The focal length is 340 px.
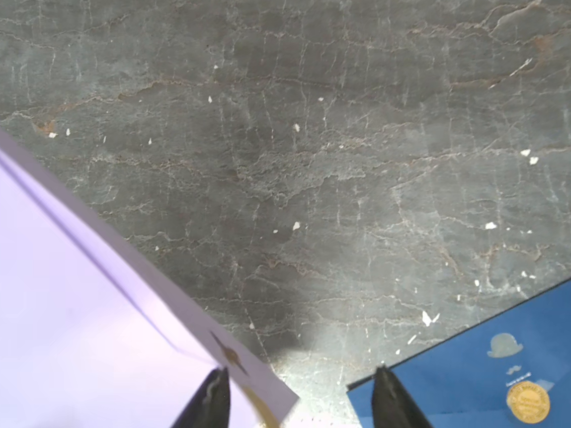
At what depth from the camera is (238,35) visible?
25.7 cm

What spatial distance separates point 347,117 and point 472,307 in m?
0.15

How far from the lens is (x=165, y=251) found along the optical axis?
26.9 centimetres

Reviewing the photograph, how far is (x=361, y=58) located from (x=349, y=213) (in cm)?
10.8

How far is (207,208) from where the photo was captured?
0.26 meters

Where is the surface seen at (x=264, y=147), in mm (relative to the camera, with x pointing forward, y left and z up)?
(255, 15, 48)

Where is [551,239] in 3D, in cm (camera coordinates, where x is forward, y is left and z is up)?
(22.4, -18.4, -1.6)

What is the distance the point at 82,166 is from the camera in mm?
279

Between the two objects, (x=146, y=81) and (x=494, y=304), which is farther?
(x=146, y=81)

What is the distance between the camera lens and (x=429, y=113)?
0.23m

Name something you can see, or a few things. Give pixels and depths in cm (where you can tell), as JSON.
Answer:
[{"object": "round gold seal", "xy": [528, 403], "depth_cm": 22.8}, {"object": "gold sticker", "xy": [270, 422]}]

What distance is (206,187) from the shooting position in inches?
10.36

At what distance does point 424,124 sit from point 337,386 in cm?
18.7

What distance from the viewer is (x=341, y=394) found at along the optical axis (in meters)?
0.25

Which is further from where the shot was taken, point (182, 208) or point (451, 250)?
point (182, 208)

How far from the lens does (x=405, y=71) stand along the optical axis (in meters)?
0.24

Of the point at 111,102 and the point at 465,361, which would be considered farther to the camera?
the point at 111,102

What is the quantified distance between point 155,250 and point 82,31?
0.584 feet
